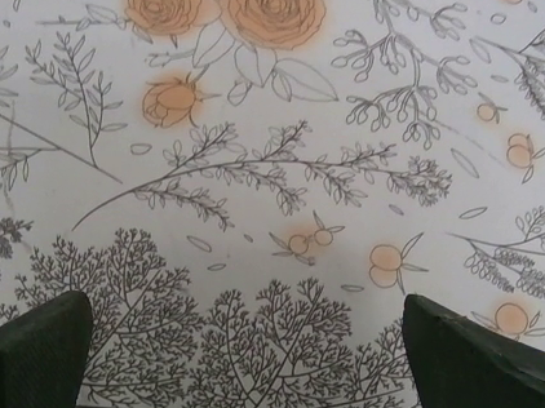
**Question:** The spot at pixel 160,97 is how far from the camera?
**Answer:** The spot at pixel 160,97 is at a depth of 0.18m.

**Question:** For the log: distance between the spot at pixel 488,183 and the spot at pixel 337,346?
**Answer:** The actual distance between the spot at pixel 488,183 and the spot at pixel 337,346 is close to 0.08m.

**Question:** The spot at pixel 63,194: more than 0.2m from the lens or not? (Y/N)
**Answer:** N.

